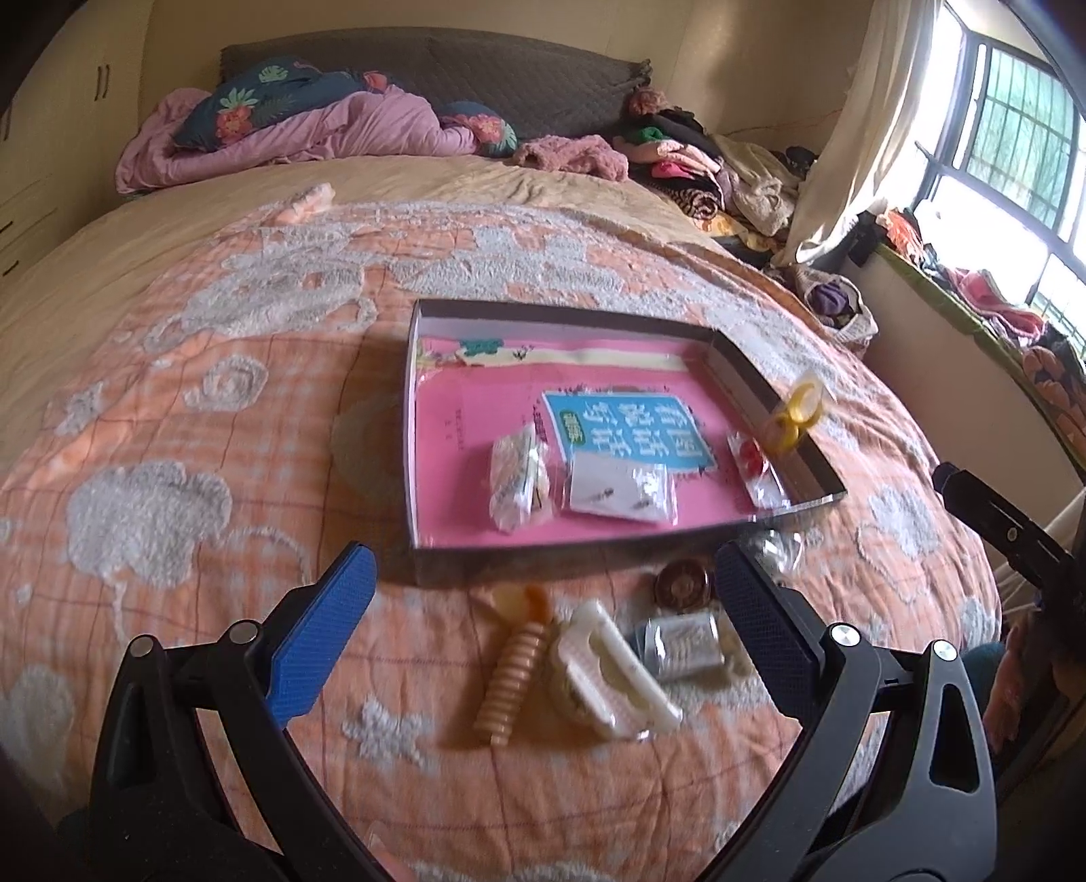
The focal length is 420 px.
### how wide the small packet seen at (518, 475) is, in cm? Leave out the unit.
3.3

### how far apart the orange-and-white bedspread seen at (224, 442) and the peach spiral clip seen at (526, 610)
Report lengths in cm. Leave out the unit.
21.9

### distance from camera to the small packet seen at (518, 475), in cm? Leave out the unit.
22.0

